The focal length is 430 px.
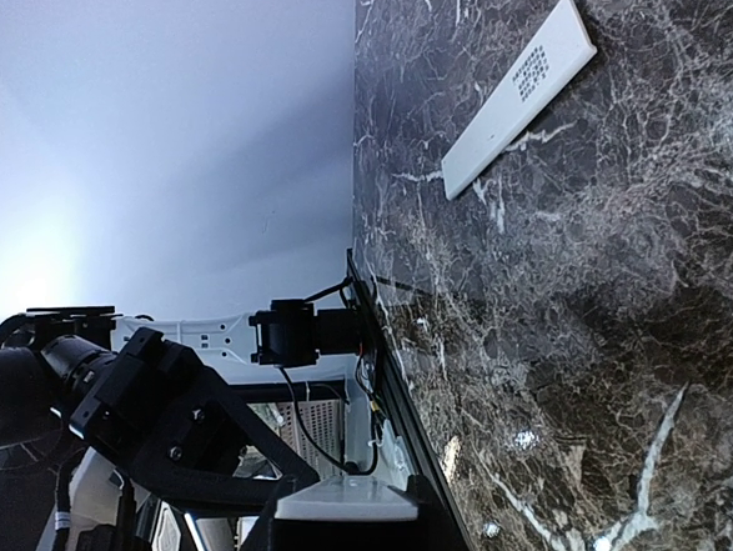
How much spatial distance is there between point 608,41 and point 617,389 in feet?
0.370

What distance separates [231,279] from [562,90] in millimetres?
683

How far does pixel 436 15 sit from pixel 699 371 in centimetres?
26.7

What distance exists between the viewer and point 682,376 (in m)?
0.093

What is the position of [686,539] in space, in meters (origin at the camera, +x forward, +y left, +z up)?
(0.081, -0.090, -0.073)

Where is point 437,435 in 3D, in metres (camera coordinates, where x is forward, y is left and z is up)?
(0.303, -0.054, -0.120)

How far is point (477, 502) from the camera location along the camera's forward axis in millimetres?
226

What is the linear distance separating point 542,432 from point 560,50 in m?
0.152

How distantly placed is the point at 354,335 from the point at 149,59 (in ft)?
1.807

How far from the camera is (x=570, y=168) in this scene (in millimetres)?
143

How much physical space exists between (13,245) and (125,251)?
26.0cm

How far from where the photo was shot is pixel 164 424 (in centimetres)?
17.3

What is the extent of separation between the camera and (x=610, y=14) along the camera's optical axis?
0.106 metres

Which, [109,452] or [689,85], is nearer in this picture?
[689,85]

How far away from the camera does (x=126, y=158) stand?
0.629m

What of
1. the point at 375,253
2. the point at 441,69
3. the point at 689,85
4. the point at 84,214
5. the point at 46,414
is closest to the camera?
the point at 689,85

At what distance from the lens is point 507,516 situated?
0.619 ft

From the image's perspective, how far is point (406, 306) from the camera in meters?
0.385

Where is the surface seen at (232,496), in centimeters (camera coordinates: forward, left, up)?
(15.7, 5.5, -9.3)

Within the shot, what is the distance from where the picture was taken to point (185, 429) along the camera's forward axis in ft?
0.570

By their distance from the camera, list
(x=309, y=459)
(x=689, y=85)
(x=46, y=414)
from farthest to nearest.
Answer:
(x=309, y=459) → (x=46, y=414) → (x=689, y=85)

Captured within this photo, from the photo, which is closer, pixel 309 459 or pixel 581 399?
pixel 581 399

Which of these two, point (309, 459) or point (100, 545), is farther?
point (309, 459)
